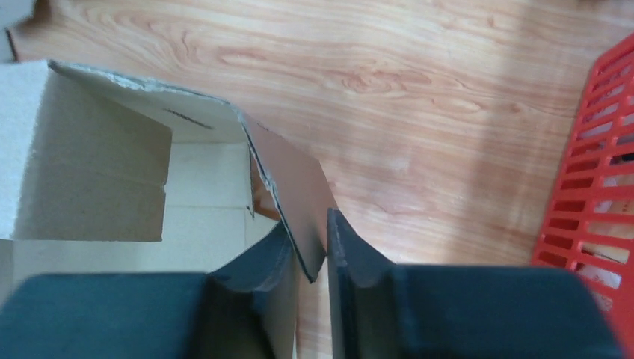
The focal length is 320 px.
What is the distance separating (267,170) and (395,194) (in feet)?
0.684

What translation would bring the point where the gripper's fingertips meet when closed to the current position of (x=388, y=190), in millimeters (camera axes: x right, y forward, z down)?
(76, 152, -6)

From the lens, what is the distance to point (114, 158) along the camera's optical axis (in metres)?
0.132

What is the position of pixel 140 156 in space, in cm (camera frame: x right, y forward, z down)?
(-8.0, 14.7, -1.0)

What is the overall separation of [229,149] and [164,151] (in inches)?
5.84

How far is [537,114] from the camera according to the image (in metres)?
0.290

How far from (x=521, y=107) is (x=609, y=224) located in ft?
0.409

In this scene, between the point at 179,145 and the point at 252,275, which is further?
the point at 179,145

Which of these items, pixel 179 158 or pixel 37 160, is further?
pixel 179 158

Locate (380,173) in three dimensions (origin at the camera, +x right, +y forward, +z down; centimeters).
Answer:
(6.3, 30.3, -0.4)

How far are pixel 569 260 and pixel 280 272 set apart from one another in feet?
0.799

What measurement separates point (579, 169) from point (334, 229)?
0.255m

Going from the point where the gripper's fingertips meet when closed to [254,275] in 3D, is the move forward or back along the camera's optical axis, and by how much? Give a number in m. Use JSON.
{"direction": "back", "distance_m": 0.076}

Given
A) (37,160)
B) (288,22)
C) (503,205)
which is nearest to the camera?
(37,160)

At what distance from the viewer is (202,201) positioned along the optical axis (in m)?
0.315

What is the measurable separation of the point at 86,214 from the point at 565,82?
37.0 cm

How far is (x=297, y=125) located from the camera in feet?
1.019

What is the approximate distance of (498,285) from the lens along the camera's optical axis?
0.109 feet

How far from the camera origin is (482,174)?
29.4 cm

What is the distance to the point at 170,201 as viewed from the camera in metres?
0.318

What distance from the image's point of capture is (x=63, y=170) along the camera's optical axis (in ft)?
0.361

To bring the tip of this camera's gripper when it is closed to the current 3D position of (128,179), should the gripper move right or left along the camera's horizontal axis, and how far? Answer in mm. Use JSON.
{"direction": "left", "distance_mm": 75}

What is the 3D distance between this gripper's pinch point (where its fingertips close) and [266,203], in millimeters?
165

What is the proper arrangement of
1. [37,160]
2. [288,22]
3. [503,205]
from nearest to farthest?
[37,160]
[503,205]
[288,22]

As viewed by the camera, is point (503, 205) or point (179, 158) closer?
point (503, 205)

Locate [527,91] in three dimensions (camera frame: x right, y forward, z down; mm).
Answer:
(196, 291, -79)

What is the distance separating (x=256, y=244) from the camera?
0.098 metres
